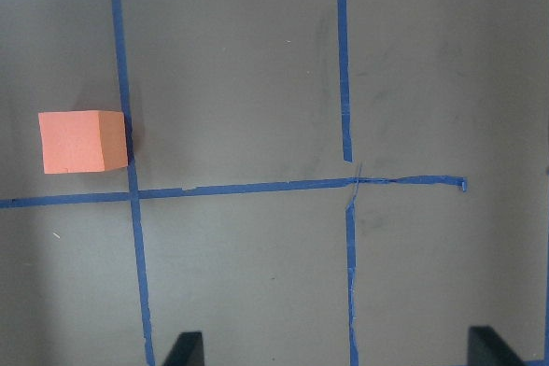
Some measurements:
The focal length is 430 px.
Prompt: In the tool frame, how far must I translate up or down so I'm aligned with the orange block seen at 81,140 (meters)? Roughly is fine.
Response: Up 0.07 meters

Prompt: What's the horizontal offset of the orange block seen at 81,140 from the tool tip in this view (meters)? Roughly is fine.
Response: Left 0.23 meters

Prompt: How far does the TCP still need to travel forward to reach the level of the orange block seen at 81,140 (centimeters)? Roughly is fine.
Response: 27 centimeters

